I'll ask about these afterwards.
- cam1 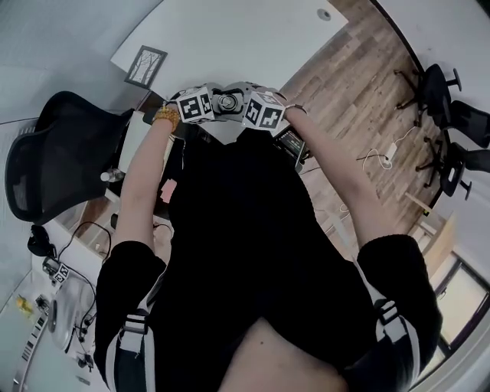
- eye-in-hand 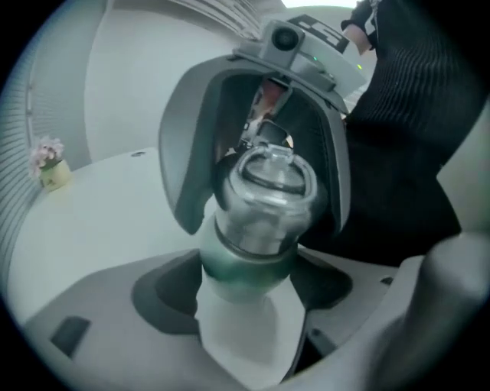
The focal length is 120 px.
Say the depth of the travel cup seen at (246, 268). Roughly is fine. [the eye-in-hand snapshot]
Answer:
5 cm.
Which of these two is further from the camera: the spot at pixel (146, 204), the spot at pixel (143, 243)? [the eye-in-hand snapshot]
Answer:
The spot at pixel (146, 204).
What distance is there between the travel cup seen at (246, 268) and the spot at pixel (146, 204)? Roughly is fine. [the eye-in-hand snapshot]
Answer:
25 cm.
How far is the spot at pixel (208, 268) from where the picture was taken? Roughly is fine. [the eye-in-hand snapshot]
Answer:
6 cm.
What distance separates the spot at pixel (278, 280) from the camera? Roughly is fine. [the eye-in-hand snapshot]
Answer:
7 cm.
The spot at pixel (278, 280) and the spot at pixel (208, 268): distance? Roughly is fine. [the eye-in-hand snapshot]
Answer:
5 cm.
